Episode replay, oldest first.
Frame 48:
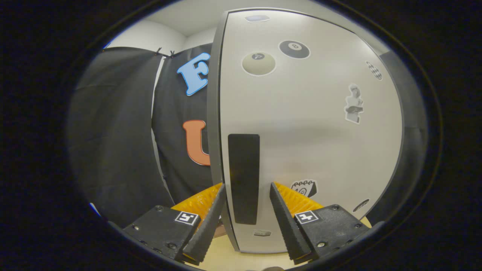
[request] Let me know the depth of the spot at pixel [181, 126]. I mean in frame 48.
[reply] approx. 0.797 m
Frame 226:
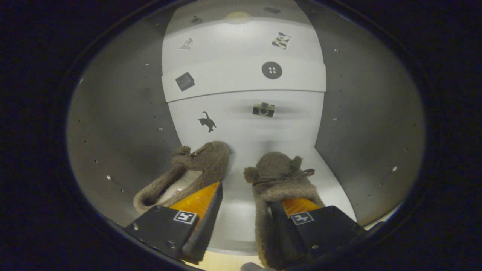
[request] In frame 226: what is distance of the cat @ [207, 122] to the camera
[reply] approx. 0.240 m
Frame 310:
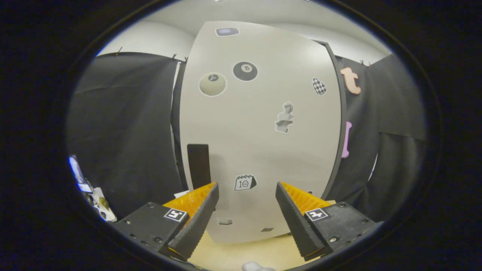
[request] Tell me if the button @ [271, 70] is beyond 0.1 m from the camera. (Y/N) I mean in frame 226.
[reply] Y
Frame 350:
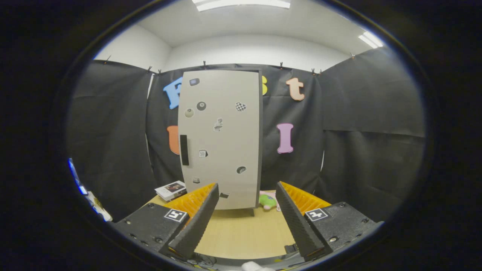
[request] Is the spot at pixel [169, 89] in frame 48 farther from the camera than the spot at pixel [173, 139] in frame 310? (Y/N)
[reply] N
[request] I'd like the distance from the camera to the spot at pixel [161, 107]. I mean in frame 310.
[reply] approx. 0.861 m
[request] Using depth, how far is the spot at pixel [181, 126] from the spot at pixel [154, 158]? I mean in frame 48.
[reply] approx. 0.397 m
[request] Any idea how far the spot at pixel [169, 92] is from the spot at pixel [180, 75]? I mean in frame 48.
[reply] approx. 0.185 m
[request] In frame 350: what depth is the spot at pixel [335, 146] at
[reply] approx. 0.966 m
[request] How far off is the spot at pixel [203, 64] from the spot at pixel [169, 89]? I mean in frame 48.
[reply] approx. 0.367 m
